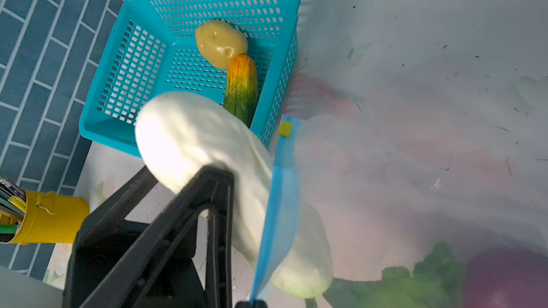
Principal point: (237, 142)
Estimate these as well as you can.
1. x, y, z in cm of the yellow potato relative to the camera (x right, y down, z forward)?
(-3.9, -16.4, 40.6)
